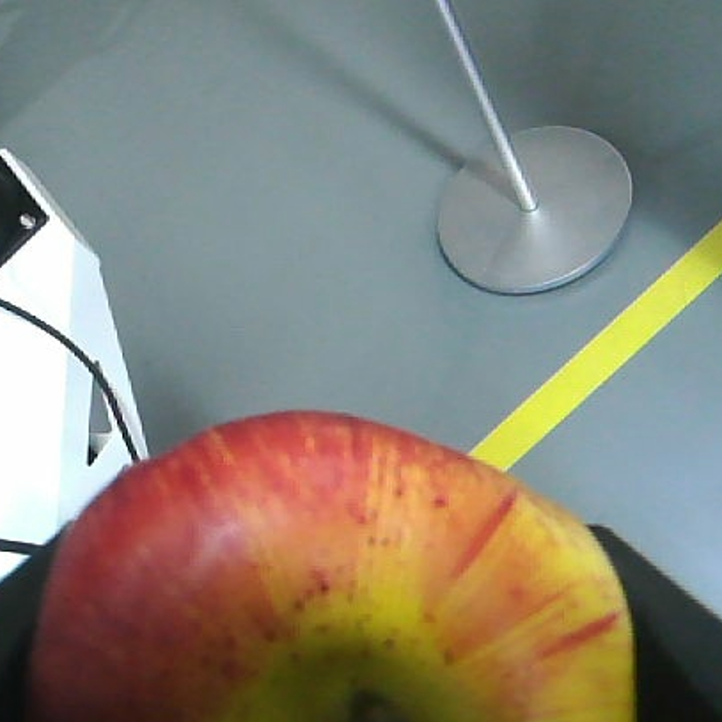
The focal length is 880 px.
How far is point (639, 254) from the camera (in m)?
1.204
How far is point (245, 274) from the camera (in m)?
1.480
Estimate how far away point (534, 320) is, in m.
1.216
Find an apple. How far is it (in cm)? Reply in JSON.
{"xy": [314, 616], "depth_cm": 8.5}
